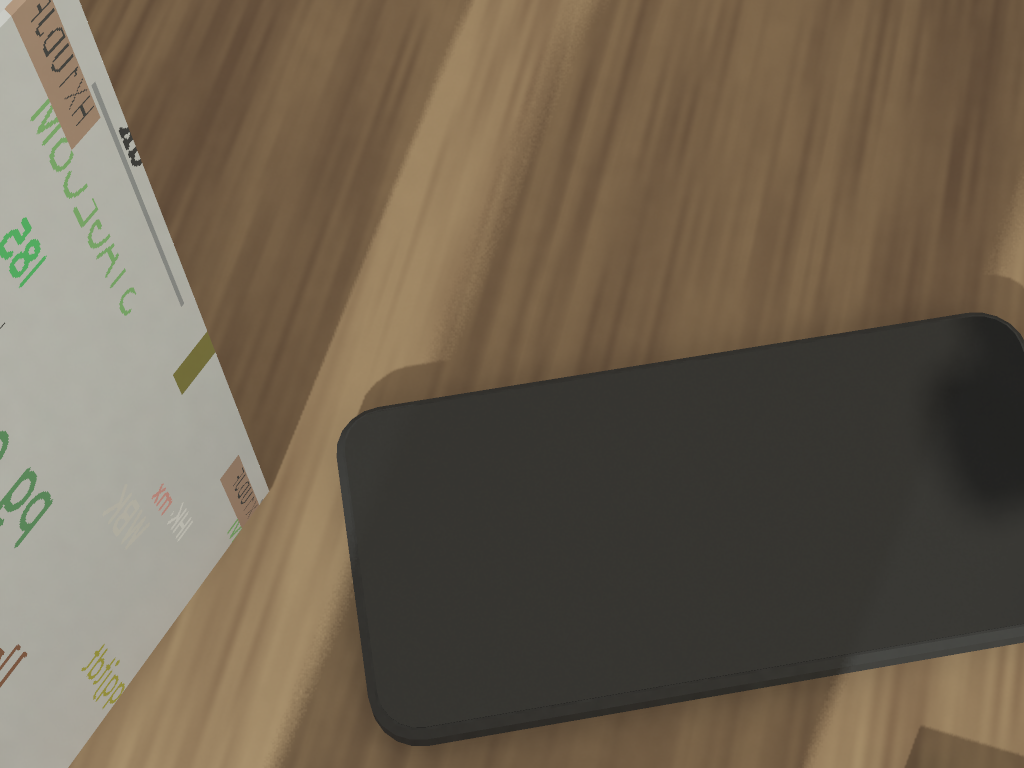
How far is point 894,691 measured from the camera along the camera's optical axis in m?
0.315

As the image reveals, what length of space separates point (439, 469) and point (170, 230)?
9.3cm

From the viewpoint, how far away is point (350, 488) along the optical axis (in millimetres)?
329

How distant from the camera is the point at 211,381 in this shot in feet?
0.938

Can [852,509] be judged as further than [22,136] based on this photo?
Yes

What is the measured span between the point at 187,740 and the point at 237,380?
81mm

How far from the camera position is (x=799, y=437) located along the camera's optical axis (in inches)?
13.10

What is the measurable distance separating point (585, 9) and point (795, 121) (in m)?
0.062

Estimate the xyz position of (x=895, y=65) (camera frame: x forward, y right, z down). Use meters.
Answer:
(0.388, 0.095, -0.079)

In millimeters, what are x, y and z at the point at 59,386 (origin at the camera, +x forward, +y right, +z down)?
(239, -69, 0)

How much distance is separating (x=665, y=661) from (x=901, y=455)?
0.068 m

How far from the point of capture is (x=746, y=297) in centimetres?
35.8

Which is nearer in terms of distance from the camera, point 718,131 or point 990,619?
point 990,619

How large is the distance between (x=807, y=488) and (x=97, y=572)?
144mm

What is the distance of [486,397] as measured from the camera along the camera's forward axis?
13.32 inches

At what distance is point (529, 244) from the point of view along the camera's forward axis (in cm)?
36.6

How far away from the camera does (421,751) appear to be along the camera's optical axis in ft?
1.022

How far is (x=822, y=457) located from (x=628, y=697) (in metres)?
0.067

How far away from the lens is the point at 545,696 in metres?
0.308

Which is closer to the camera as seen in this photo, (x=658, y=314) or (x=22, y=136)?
(x=22, y=136)

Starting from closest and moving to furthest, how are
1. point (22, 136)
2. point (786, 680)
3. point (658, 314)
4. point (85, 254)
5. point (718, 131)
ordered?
1. point (22, 136)
2. point (85, 254)
3. point (786, 680)
4. point (658, 314)
5. point (718, 131)

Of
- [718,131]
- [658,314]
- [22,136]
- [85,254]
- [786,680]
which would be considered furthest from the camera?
[718,131]

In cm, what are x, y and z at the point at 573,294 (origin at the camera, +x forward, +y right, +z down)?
(35.9, 1.4, -2.1)
